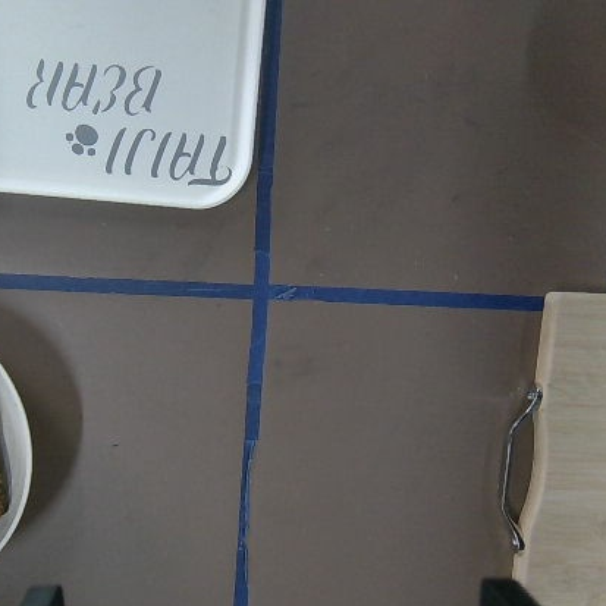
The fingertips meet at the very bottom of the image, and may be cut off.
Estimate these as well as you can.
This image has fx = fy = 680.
Exercise: find the lateral displacement from the fingertips to the cutting board at (600, 561). A rough figure will do. -> right: 10 in
How far must you still advance to be level with the cutting board at (600, 561)? A rough figure will do. -> 11 in
